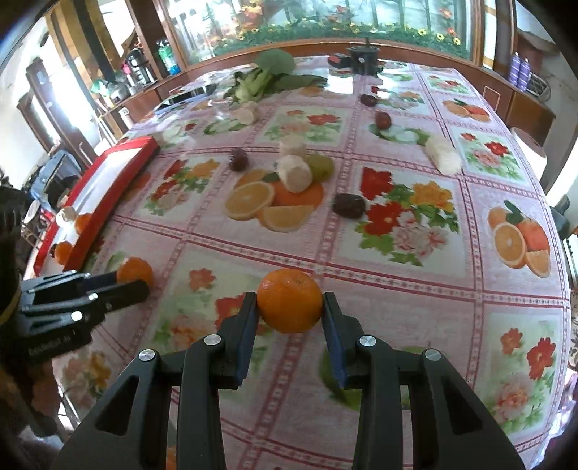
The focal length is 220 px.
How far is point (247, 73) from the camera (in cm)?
33.0
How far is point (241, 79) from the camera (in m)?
0.322
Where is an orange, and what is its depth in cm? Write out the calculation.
Position in the image: (289, 299)
Endpoints: (257, 300), (322, 300)
Span in the image = 322 - 257 = 65 px
Physical span: about 3.4 cm
Depth = focal length * physical span / span in the image = 220 * 3.4 / 65 = 11.5 cm
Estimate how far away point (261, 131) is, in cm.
26.0
